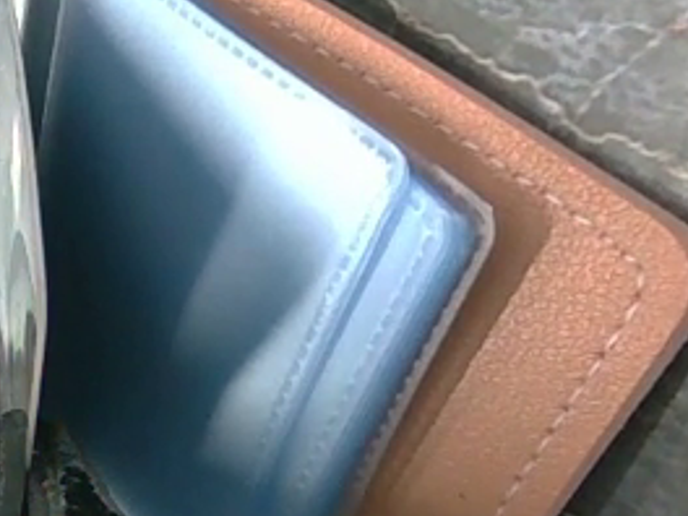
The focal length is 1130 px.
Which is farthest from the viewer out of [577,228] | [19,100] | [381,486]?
[19,100]

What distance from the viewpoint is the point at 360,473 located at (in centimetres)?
12.2

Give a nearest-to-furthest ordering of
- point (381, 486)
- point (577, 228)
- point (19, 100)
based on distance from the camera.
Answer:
point (577, 228), point (381, 486), point (19, 100)

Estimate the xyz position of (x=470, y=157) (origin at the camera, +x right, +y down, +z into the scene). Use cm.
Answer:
(1.1, -0.9, 10.8)

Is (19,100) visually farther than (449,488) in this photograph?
Yes

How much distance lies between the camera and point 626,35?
9.7cm

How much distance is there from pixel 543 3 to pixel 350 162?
2.3 cm

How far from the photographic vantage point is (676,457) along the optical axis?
10.1cm

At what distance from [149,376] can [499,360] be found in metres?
0.051

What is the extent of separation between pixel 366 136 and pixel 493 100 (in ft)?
0.040

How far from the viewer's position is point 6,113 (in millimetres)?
149

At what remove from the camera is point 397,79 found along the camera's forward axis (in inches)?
4.42

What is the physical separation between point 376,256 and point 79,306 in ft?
0.186

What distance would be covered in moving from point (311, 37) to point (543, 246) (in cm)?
3.3

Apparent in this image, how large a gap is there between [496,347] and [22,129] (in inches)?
2.69

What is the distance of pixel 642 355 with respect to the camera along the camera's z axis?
9.8cm

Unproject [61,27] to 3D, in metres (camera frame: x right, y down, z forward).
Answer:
(-0.037, -0.031, 0.147)

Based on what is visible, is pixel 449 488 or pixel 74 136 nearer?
pixel 449 488

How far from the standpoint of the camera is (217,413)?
0.438 feet

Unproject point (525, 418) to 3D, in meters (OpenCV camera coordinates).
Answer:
(0.015, 0.015, 0.108)

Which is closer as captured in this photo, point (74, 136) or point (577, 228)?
point (577, 228)

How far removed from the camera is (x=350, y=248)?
11.5cm

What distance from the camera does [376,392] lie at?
11.6cm
